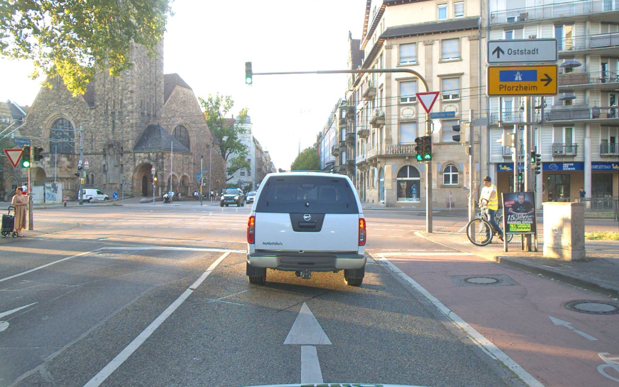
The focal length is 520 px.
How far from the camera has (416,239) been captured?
15.9 metres

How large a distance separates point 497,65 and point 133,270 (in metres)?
8.53

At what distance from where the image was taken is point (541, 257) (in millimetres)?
10004

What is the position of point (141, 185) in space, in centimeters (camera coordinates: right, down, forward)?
(-2531, -61, 7600)

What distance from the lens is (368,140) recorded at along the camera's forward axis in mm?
61321

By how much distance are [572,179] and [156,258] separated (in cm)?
4511

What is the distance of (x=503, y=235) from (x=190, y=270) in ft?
26.9

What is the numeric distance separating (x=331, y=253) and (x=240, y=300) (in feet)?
4.59

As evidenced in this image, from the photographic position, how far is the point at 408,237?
16.5 m

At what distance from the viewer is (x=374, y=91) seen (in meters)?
55.5

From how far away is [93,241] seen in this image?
15.8 m

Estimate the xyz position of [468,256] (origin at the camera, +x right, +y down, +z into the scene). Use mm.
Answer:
(3325, 1361, 11264)

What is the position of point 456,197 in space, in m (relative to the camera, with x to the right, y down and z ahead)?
(12.89, 0.60, 47.13)

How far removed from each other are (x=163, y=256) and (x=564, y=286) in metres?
8.00

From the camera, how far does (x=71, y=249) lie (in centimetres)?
1370

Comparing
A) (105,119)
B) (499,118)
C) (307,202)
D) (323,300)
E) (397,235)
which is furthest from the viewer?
(105,119)

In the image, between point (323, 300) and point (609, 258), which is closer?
point (323, 300)

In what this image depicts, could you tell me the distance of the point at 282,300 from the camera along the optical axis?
725 cm

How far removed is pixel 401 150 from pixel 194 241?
35919 mm

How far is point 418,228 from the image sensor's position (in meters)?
19.5

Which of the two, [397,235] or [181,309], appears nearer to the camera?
[181,309]

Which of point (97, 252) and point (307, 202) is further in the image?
point (97, 252)

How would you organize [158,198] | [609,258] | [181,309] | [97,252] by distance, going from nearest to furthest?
[181,309] < [609,258] < [97,252] < [158,198]
